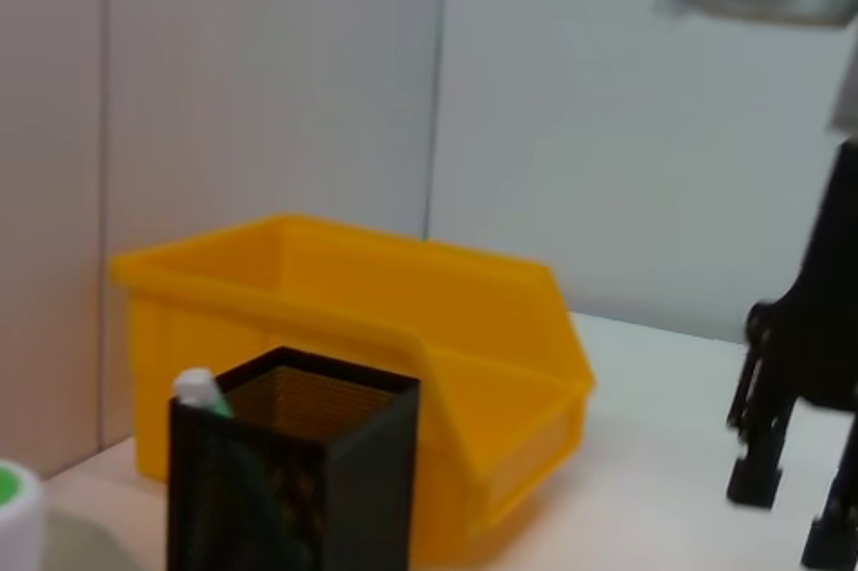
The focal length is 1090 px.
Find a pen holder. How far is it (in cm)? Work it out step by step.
Location: (291, 494)
Opposite edges: (169, 479), (414, 482)
Size in pixels = √((414 − 169)² + (482 − 479)²) = 245 px
Physical size ≈ 9.7 cm
Distance = focal length × physical size ÷ size in pixels = 1090 × 9.7 ÷ 245 = 43.2 cm
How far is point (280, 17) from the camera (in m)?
0.705
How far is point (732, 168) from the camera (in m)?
0.888
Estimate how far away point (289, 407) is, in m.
0.477
